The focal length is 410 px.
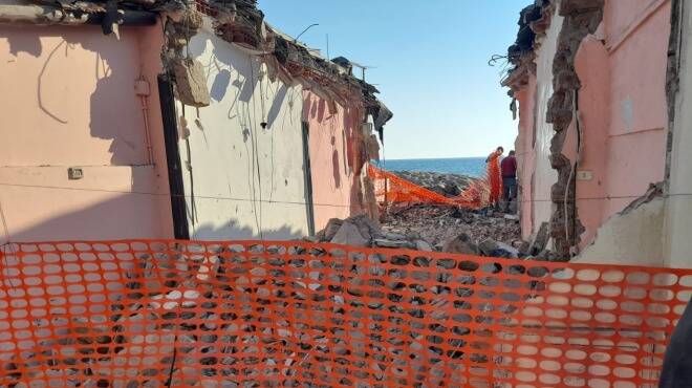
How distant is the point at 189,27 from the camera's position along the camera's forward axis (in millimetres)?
5188

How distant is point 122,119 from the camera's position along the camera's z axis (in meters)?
5.00

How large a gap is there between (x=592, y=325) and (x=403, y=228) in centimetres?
1117

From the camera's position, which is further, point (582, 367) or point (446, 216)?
point (446, 216)

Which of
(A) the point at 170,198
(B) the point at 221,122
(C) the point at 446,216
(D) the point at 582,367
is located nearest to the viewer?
(D) the point at 582,367

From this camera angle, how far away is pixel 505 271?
2199 millimetres

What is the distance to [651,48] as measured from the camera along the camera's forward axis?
2885 millimetres

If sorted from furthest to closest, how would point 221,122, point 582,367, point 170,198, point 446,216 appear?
point 446,216
point 221,122
point 170,198
point 582,367

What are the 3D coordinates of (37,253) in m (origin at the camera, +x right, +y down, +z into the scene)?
(-2.07, 0.40, 2.75)

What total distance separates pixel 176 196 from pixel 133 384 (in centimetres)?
274

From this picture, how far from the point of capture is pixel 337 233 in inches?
204

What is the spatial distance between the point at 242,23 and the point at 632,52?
5.11 meters

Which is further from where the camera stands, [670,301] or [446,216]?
[446,216]

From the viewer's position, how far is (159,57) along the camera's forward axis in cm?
503

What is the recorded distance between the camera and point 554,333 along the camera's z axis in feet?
7.28

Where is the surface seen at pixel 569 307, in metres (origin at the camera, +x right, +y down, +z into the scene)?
(1.18, 0.60, 2.16)

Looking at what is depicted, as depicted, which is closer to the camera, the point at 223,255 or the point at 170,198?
the point at 223,255

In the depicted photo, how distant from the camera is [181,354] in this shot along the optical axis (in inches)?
120

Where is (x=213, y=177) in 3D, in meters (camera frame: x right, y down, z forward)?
(-2.00, -0.24, 6.16)

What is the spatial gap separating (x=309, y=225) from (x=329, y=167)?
2432 millimetres

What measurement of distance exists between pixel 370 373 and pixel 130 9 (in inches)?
186

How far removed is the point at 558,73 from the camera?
14.4 feet

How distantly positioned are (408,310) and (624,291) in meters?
1.71
